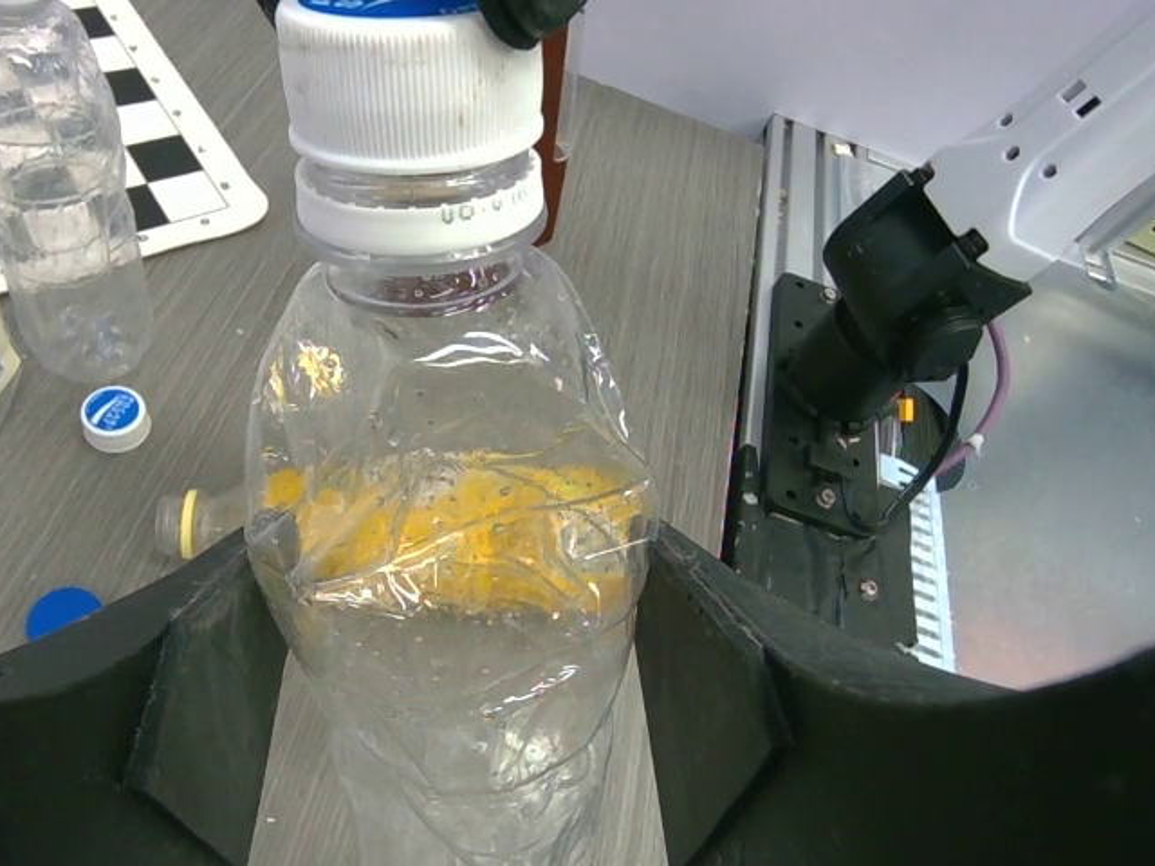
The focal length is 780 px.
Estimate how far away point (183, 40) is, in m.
0.558
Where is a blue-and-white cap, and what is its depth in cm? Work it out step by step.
Location: (116, 417)
Endpoints: (80, 419), (150, 419)
Size in pixels = 150 - 80 = 70 px
Real size: about 3.2 cm
Depth = focal length * real size / size in pixels = 780 * 3.2 / 70 = 35.7 cm
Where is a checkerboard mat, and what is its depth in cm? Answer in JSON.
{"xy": [166, 154], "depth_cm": 49.2}
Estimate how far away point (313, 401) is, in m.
0.103
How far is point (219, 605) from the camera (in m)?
0.103
